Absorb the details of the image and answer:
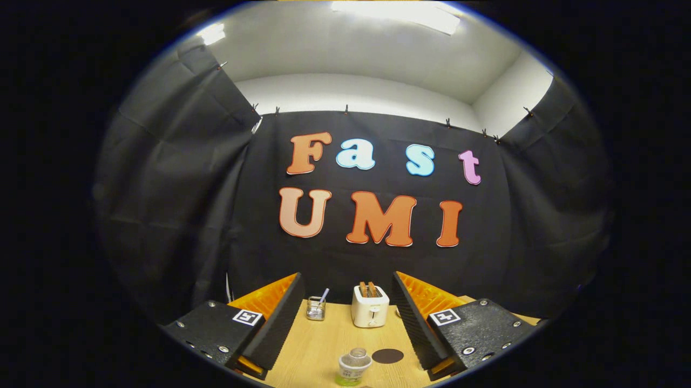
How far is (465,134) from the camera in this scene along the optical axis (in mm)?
1132

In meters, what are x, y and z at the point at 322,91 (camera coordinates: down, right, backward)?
(-1.687, -0.372, -1.917)

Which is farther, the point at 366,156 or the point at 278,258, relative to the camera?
the point at 366,156

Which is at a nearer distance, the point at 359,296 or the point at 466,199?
the point at 359,296

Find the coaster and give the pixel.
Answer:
(387, 355)

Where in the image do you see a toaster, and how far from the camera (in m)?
(370, 306), 0.505 m

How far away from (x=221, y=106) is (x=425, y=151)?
4.323 feet

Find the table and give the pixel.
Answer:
(318, 345)

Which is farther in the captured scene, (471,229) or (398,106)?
(398,106)

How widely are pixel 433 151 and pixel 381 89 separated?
178.1 cm

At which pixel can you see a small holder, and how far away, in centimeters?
(316, 309), 56.3 centimeters

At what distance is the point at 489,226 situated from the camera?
88.4 centimetres

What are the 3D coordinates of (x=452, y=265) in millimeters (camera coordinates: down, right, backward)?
(418, 575, -820)

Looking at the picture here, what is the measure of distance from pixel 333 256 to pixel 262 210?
48.0 cm

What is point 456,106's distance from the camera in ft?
6.952

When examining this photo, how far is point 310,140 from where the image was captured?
1054mm

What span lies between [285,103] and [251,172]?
1.519 metres

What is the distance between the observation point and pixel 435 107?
202.1 centimetres

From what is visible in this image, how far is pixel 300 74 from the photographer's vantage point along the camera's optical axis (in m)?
2.078

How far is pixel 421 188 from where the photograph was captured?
0.932 meters

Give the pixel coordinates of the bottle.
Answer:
(353, 367)

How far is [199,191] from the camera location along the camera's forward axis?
2.022 feet
